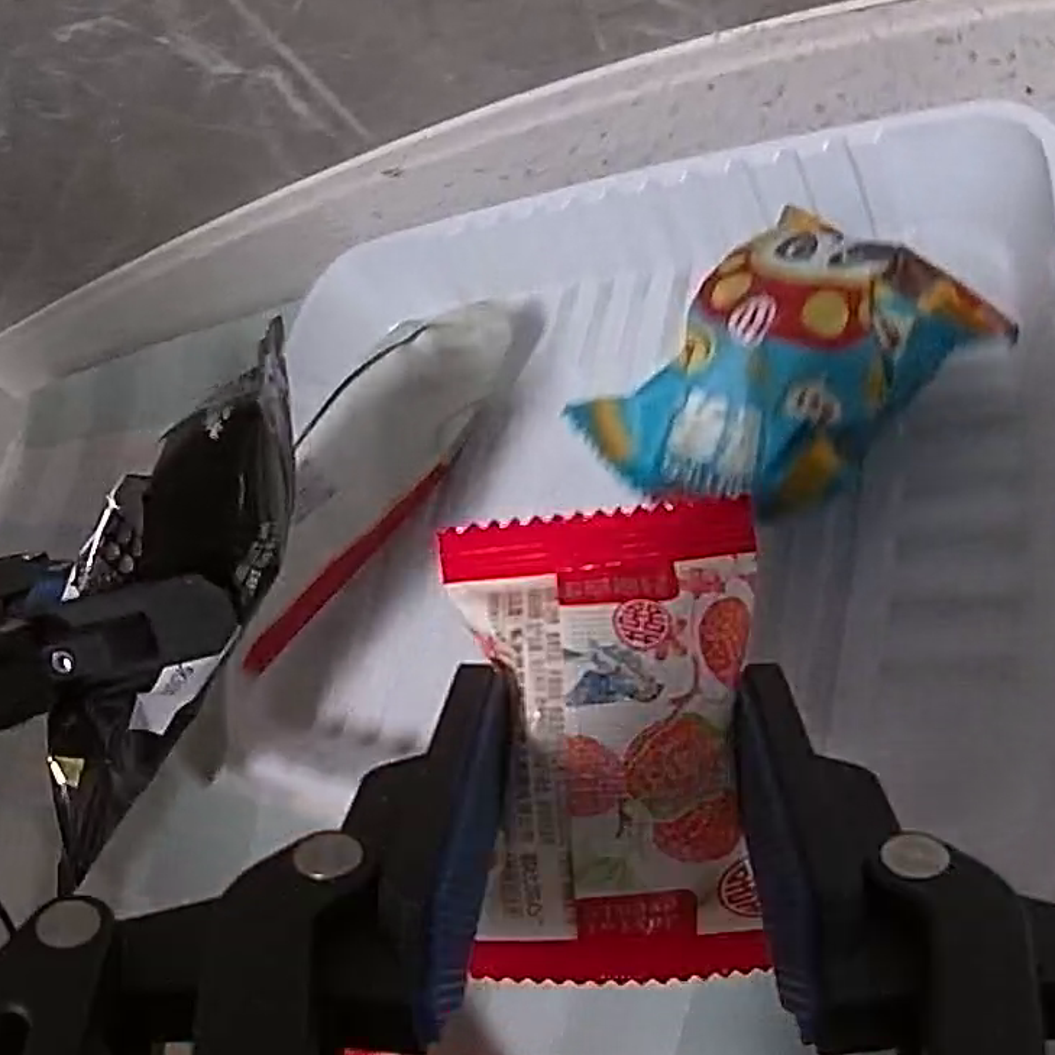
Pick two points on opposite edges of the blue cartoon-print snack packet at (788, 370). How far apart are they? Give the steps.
Real span ≈ 5.5 cm
Edges: (706, 277), (865, 457)
Span in pixels = sqrt((865 - 706)^2 + (457 - 277)^2) = 240 px
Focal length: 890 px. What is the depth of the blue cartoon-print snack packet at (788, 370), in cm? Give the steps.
Distance = focal length * real span / span in pixels = 890 * 5.5 / 240 = 20.4 cm
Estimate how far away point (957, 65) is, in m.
0.22
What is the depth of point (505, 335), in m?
0.28
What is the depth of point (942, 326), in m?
0.19
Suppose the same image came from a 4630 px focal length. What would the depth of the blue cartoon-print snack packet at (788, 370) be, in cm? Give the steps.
Distance = focal length * real span / span in pixels = 4630 * 5.5 / 240 = 106.1 cm
